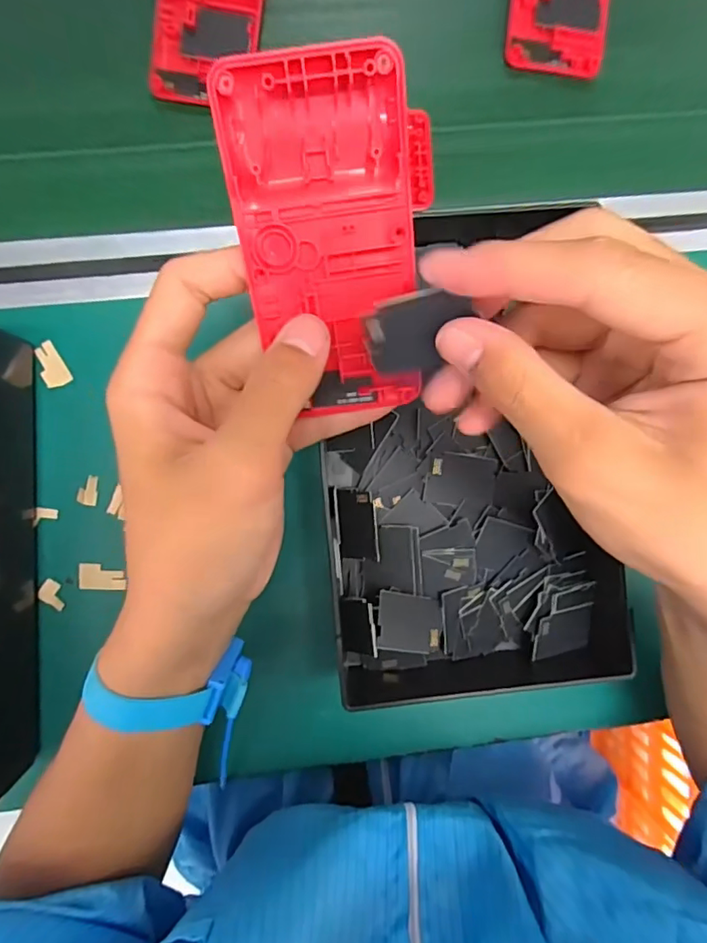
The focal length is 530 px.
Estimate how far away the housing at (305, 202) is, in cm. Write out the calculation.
Opposite edges: (307, 44), (364, 409)
Actual size ~ 13.3 cm
Size in the image = sqrt((364 - 307)**2 + (409 - 44)**2) = 369 px
Depth = focal length * actual size / size in the image = 530 * 13.3 / 369 = 19.1 cm
